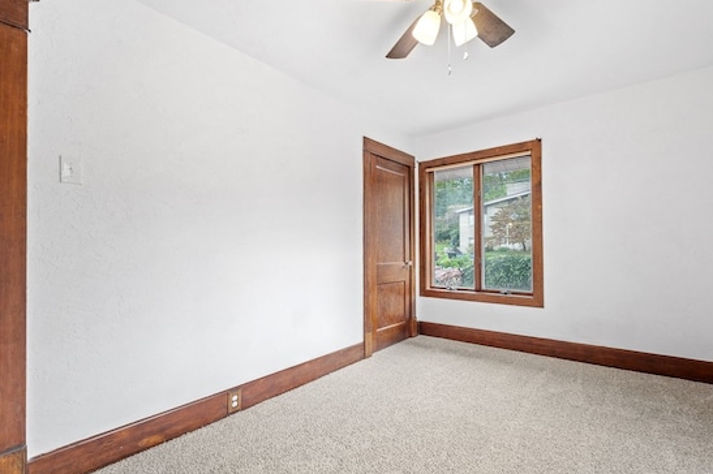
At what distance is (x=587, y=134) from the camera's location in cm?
336

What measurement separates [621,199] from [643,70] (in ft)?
3.50

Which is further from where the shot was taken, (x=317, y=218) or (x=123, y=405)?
(x=317, y=218)

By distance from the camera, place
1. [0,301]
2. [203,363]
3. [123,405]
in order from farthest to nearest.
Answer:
[203,363] → [123,405] → [0,301]

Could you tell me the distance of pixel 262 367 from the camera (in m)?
2.63

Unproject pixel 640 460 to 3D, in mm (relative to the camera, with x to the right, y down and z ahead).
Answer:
(1457, 1145, 1801)

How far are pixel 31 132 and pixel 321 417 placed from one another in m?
2.19

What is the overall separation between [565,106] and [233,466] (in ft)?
13.1

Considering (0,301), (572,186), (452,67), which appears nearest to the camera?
(0,301)

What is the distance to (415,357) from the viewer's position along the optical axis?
358 centimetres

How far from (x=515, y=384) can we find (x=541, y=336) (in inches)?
38.5

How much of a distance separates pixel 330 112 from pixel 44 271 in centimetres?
240

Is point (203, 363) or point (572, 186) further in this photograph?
point (572, 186)

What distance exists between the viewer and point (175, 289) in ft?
7.08

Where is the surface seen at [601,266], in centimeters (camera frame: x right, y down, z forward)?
(228, 27, 328)

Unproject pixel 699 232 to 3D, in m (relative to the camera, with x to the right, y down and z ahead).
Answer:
(2.78, -0.04, 2.84)

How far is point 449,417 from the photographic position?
2.31m

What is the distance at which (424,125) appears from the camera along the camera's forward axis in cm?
412

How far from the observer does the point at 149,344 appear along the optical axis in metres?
2.04

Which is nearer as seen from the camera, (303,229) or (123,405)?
(123,405)

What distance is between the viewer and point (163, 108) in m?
2.14

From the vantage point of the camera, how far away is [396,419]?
2282 mm

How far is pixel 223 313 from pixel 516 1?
2.60 m
